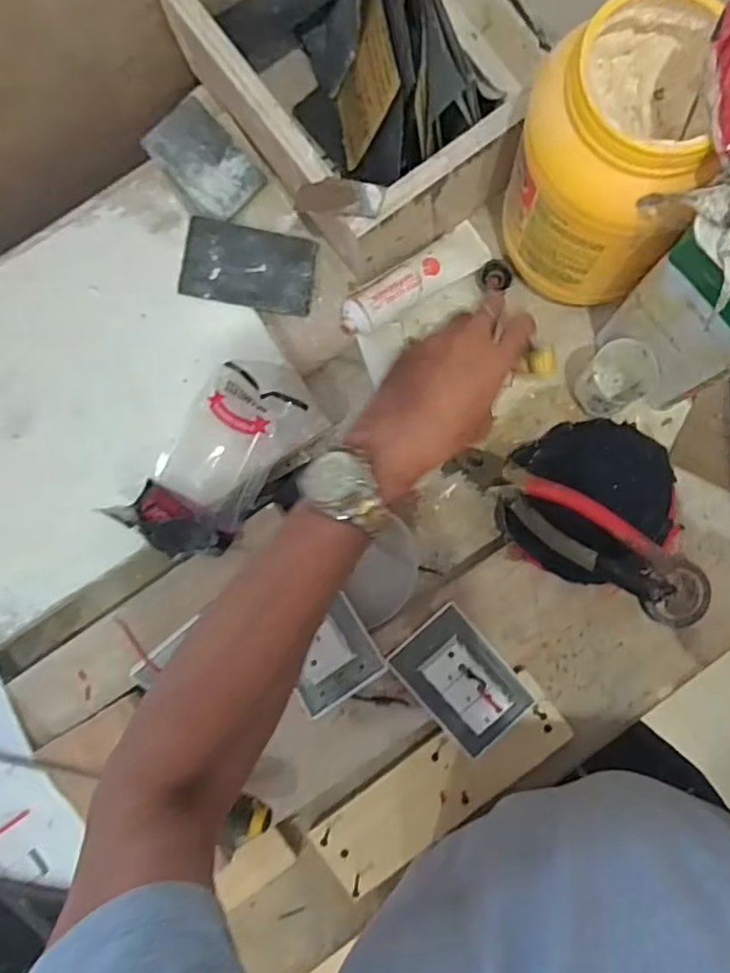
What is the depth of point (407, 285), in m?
0.580
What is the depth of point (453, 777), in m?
0.573
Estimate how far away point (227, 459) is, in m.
0.517
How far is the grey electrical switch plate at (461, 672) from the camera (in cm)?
53.8
